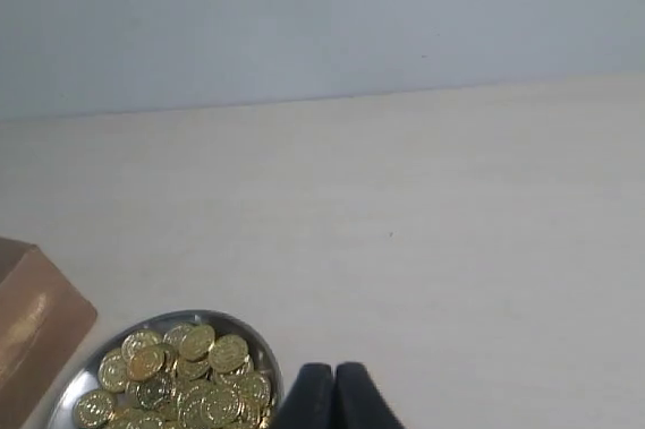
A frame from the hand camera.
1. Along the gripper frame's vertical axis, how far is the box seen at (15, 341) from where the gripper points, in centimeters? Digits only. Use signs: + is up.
-16
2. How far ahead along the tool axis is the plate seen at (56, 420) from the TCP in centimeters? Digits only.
28
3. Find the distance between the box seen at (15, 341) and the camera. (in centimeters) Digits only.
46
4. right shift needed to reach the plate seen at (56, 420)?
No.
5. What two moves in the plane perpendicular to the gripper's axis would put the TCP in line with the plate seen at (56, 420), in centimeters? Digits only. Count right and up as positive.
(-22, -22)
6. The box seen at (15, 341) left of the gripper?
Yes.
